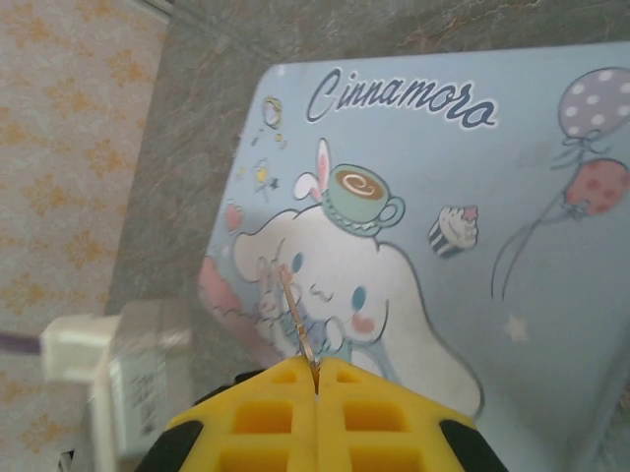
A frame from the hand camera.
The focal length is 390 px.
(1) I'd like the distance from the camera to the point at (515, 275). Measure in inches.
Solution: 3.7 in
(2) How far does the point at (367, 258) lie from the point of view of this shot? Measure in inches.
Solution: 5.1 in
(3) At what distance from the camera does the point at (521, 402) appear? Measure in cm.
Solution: 9.0 cm
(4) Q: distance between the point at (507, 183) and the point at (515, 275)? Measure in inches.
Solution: 0.9 in
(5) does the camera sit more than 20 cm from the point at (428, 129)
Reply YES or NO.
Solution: NO
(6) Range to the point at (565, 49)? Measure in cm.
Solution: 9.4 cm
